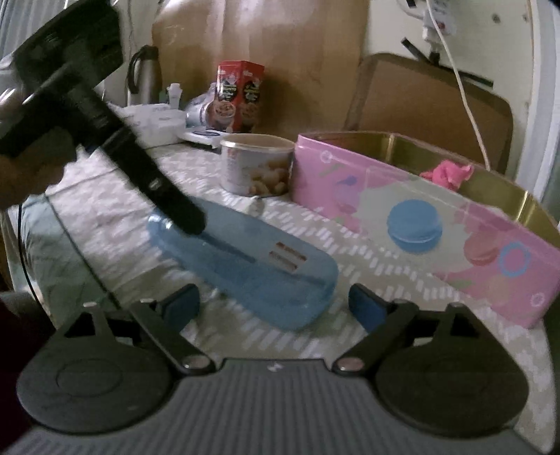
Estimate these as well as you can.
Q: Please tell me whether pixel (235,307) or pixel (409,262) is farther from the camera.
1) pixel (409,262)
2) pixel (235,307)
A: 1) pixel (409,262)
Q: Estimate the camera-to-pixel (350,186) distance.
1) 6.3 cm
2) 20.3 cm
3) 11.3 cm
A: 2) 20.3 cm
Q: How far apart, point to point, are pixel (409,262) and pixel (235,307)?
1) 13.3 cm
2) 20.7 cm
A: 1) 13.3 cm
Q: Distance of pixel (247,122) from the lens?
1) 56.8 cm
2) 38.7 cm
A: 1) 56.8 cm
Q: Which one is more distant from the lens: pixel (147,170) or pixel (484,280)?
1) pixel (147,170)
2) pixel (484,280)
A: 2) pixel (484,280)
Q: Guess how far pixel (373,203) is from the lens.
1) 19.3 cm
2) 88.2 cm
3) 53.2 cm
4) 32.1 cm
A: 1) 19.3 cm
